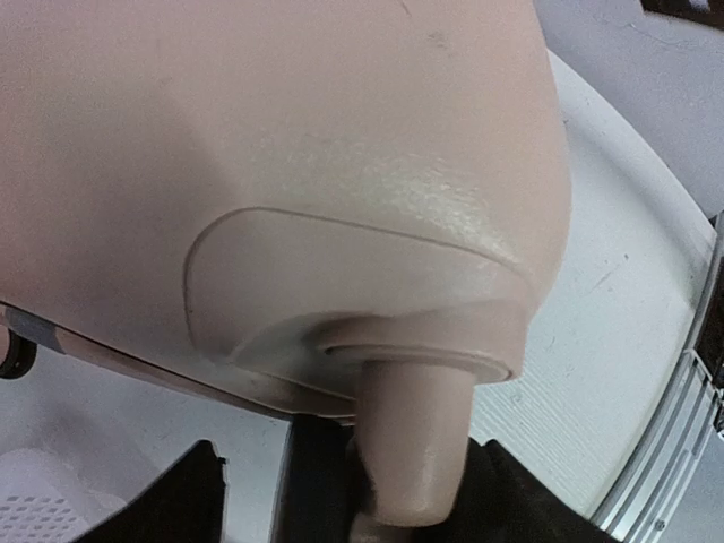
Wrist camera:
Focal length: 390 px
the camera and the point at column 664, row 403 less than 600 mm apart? Yes.
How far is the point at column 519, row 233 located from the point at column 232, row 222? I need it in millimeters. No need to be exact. 52 mm.
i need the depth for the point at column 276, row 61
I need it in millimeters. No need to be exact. 58 mm.
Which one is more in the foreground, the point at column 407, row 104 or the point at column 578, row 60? The point at column 407, row 104.
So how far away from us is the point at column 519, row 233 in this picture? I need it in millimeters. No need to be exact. 69 mm.
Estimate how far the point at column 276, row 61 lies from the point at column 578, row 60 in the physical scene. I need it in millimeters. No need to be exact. 612 mm.
